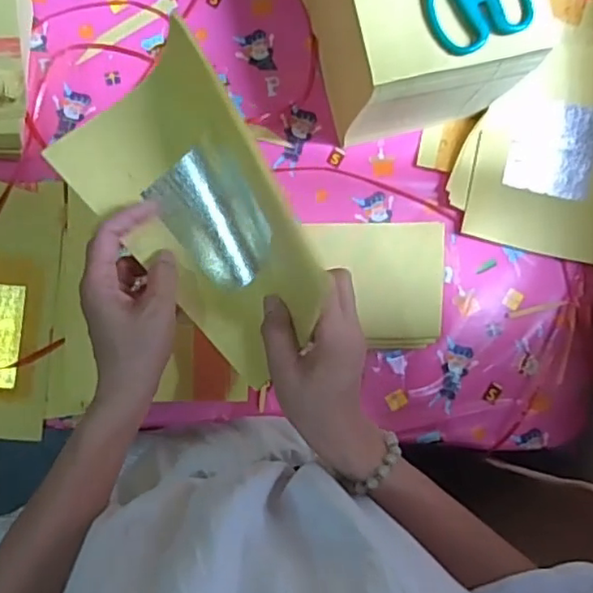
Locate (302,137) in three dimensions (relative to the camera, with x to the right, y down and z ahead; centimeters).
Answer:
(0.4, -17.5, 67.0)

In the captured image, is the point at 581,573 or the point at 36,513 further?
the point at 581,573

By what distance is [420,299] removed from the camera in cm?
60.3

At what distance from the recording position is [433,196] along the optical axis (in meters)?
0.680

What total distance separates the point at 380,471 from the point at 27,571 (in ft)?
0.768

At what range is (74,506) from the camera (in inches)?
14.10

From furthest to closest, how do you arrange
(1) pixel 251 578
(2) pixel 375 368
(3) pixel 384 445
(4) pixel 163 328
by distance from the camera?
1. (2) pixel 375 368
2. (3) pixel 384 445
3. (4) pixel 163 328
4. (1) pixel 251 578

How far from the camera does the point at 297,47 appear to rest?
67.8cm

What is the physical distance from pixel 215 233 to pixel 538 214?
41.6 cm

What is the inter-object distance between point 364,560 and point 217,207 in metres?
0.261

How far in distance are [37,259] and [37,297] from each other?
0.041 m

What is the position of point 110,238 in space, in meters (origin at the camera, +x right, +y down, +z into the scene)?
(-0.128, -0.040, 0.400)

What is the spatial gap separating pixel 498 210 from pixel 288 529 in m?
0.464

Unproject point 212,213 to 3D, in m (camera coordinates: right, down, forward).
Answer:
(-0.064, -0.061, 0.441)

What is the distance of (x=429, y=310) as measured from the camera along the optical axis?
0.605 meters

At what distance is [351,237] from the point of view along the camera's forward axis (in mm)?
591

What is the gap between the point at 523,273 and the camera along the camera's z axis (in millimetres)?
693

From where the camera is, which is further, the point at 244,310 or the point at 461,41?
the point at 461,41

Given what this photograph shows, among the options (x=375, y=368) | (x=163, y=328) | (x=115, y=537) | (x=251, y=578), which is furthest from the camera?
(x=375, y=368)

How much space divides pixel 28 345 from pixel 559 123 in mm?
624

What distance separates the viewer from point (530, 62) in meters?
0.564

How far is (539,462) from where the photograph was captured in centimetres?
70.5

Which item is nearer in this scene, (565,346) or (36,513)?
(36,513)
